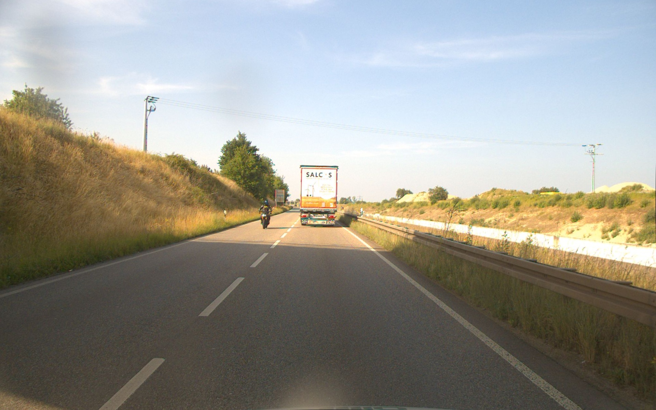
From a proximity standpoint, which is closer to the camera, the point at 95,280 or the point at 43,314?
the point at 43,314

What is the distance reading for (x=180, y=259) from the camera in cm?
1553

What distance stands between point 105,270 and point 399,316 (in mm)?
8049

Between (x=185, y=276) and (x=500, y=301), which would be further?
(x=185, y=276)

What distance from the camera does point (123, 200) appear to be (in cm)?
3012

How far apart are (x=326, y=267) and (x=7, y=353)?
345 inches

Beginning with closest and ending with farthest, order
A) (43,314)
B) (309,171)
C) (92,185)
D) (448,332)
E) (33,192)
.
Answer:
1. (448,332)
2. (43,314)
3. (33,192)
4. (92,185)
5. (309,171)

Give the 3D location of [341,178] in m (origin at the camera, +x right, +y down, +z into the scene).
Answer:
(0.51, -1.48, 36.93)

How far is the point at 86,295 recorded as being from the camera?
9311 mm

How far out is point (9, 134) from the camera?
2550 cm

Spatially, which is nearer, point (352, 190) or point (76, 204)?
point (76, 204)

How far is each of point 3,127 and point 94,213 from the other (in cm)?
736

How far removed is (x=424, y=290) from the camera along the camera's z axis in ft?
33.4

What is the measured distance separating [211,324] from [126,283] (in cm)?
436

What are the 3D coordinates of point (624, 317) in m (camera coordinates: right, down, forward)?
(3.11, 1.18, 5.91)

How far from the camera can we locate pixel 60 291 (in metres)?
9.67

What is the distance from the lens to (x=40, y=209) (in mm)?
18983

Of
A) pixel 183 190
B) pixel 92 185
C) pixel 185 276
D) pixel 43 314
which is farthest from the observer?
pixel 183 190

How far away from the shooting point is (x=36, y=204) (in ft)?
61.0

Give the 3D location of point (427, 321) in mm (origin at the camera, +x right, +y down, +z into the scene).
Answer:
(1281, 1552, 7491)

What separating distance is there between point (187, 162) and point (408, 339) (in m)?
57.3

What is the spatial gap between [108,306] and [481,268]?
20.7ft

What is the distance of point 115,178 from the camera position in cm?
3280
